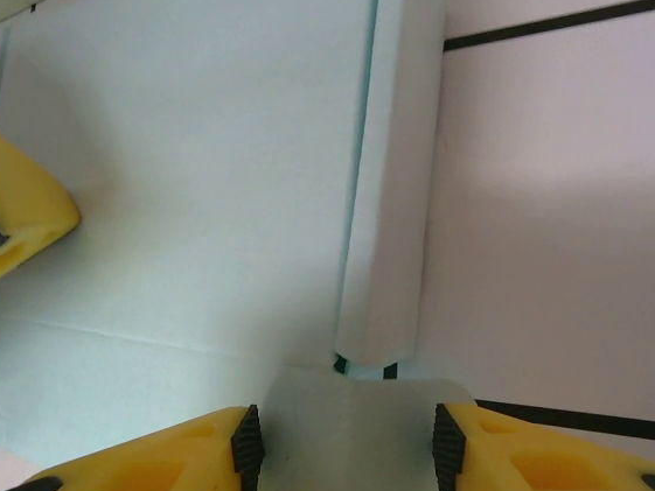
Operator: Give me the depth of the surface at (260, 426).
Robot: 9.3 cm
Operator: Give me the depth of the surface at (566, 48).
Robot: 11.8 cm
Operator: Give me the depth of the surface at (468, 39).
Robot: 13.1 cm
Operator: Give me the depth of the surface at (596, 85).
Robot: 11.4 cm
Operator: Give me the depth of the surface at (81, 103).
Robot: 14.2 cm
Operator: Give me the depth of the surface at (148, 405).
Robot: 10.8 cm
